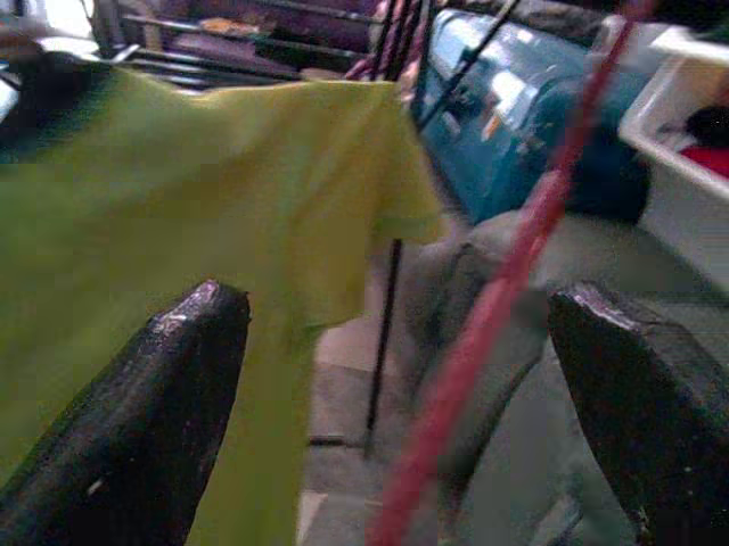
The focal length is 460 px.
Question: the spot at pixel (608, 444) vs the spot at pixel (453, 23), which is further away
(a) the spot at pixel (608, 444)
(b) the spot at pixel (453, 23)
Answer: (b) the spot at pixel (453, 23)

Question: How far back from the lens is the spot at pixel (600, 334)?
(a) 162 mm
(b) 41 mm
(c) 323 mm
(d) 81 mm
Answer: (d) 81 mm

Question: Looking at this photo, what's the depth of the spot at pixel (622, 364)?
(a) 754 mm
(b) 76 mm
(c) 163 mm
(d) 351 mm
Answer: (b) 76 mm

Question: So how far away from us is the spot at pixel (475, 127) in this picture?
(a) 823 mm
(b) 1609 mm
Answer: (a) 823 mm

